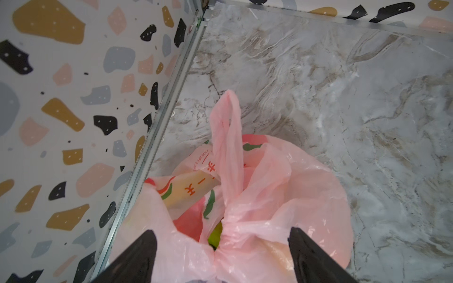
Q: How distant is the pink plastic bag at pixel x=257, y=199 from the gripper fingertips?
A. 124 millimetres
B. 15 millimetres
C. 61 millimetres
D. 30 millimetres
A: C
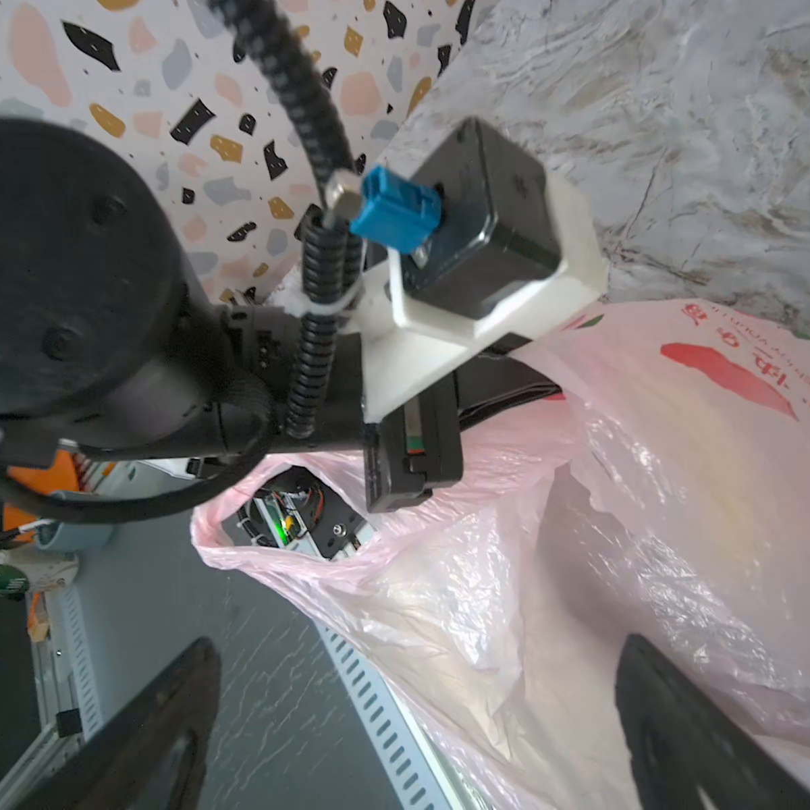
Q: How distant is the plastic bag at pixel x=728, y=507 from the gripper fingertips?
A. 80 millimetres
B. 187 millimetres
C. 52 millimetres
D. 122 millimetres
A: D
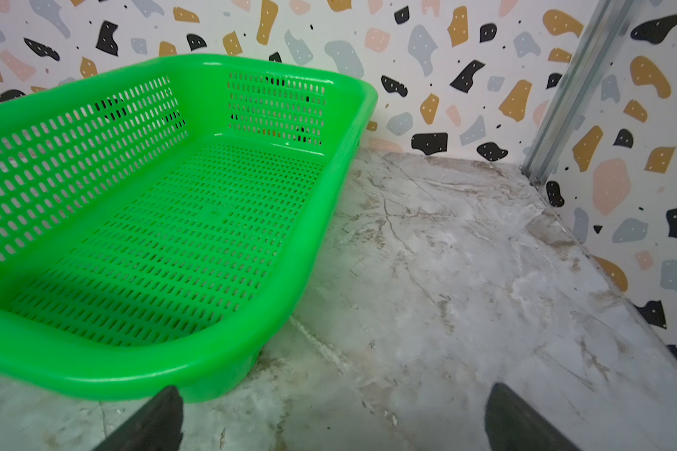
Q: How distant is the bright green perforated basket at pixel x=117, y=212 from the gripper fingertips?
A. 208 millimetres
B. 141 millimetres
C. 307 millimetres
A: C
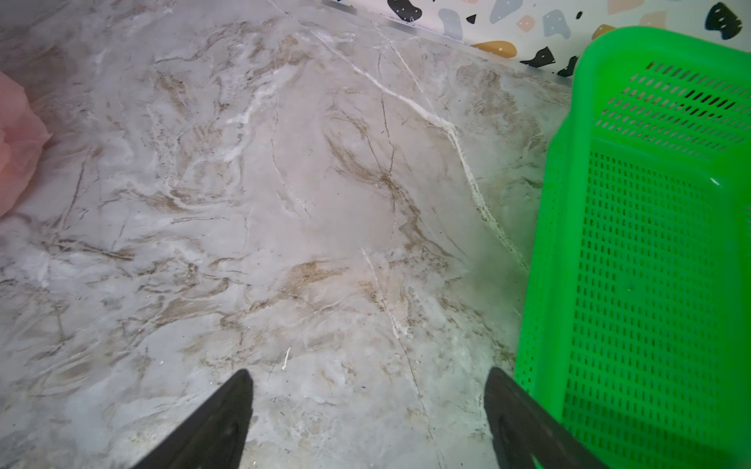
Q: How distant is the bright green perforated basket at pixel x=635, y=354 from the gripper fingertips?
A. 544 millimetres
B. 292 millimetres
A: B
